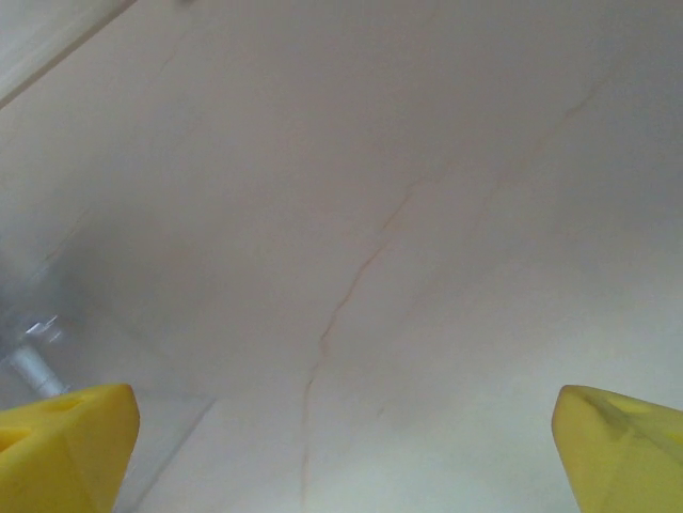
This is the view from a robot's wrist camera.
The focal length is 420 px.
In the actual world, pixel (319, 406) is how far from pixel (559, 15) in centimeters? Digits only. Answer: 26.9
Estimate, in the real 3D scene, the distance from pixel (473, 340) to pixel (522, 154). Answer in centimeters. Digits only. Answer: 10.6
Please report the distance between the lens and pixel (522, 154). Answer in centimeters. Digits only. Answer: 23.0
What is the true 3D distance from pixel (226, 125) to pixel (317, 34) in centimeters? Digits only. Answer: 9.8
